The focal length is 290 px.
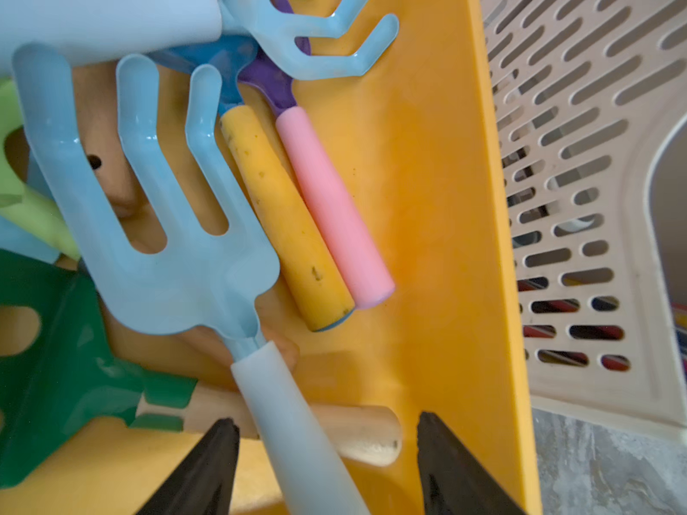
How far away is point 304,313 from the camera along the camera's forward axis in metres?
0.129

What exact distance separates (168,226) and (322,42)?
135mm

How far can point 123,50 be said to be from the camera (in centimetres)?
10.0

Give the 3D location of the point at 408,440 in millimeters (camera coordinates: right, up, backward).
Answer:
(29, -76, -129)

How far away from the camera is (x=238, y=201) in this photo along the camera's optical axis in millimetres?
117

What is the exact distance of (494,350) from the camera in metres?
0.100

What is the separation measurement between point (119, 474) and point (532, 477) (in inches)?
5.63

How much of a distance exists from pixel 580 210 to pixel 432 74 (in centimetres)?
8.9

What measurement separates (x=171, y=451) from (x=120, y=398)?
0.033 meters

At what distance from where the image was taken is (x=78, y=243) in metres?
0.088

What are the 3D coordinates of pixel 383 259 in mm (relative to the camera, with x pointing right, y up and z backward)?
(20, -1, -151)

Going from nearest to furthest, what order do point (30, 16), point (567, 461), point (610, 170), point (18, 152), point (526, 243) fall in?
1. point (30, 16)
2. point (18, 152)
3. point (610, 170)
4. point (526, 243)
5. point (567, 461)

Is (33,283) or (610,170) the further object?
(610,170)

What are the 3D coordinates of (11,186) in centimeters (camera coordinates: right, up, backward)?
(-11.9, 2.4, -9.7)

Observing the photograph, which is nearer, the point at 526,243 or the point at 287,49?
the point at 287,49

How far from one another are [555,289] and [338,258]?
0.351 feet

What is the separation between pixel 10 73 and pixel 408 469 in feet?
0.640

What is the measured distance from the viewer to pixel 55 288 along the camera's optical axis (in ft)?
0.326

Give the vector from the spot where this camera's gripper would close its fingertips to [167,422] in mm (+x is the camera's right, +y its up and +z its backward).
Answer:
(-56, -2, -3)

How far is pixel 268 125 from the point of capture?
152 mm

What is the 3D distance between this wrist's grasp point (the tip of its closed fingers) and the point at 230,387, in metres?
0.051

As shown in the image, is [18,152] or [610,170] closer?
[18,152]

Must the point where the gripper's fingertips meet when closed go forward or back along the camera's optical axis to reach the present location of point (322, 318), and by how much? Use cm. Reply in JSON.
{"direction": "forward", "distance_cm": 3.2}

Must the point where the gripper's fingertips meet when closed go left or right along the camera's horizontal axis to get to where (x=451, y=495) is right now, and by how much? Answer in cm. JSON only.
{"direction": "right", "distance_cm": 3.2}

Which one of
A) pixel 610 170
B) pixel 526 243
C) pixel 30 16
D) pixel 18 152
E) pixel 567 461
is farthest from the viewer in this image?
pixel 567 461

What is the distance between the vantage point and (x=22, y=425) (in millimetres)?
91

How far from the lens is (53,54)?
83 mm
